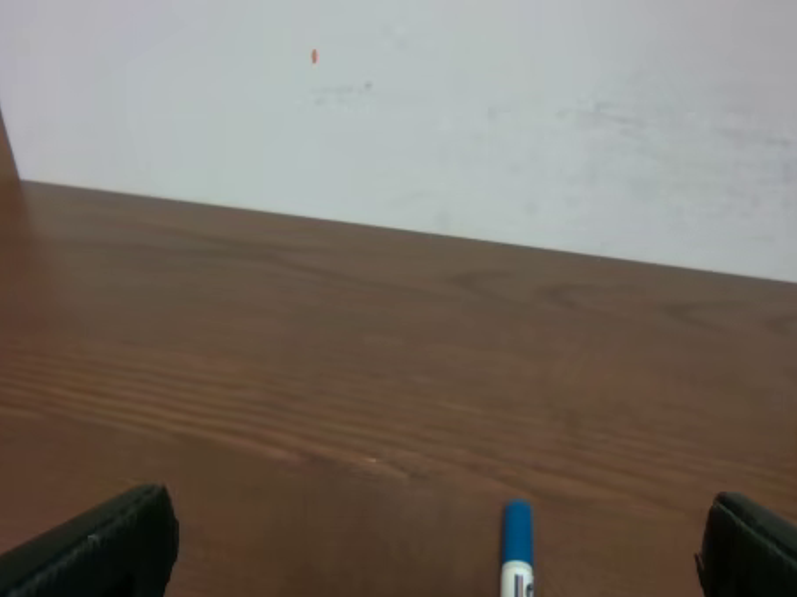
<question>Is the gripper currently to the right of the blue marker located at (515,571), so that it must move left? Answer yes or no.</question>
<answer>No</answer>
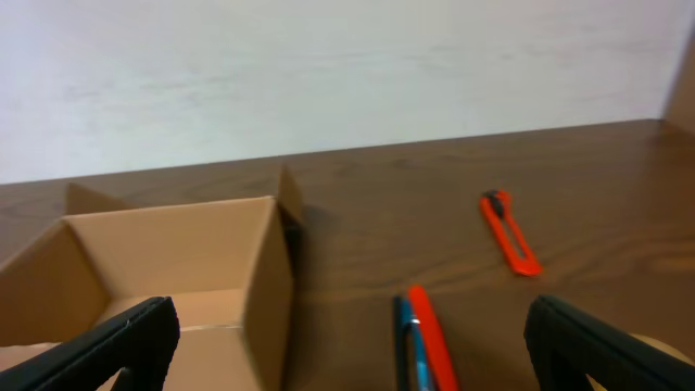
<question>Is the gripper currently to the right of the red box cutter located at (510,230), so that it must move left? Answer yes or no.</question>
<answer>No</answer>
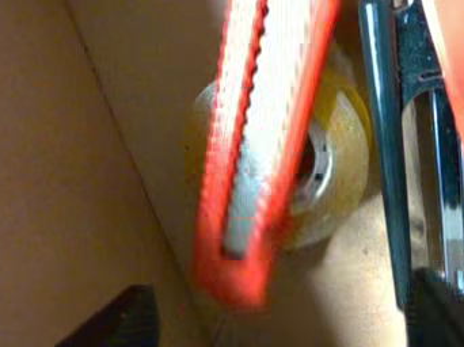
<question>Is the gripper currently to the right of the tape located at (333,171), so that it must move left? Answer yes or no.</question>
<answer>No</answer>
